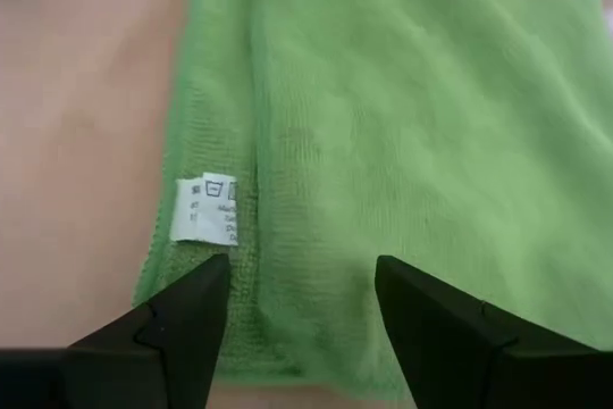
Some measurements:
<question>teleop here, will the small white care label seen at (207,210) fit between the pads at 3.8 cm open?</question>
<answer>yes</answer>
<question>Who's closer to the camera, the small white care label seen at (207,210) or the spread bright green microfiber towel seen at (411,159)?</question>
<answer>small white care label</answer>
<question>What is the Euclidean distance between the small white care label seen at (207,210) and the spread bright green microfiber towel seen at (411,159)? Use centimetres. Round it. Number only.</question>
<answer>7</answer>
